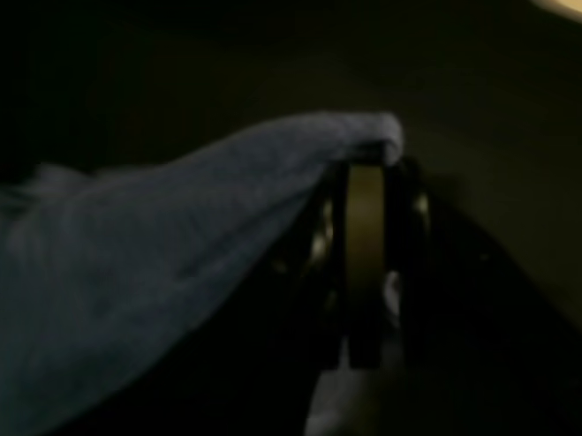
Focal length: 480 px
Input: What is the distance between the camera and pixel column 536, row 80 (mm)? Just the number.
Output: 356
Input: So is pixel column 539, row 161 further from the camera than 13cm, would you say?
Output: Yes
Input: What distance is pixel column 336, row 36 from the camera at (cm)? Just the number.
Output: 38.0
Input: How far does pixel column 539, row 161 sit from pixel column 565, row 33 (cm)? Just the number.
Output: 12.6
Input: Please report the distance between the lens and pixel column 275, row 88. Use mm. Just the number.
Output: 366
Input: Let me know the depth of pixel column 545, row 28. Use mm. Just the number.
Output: 370
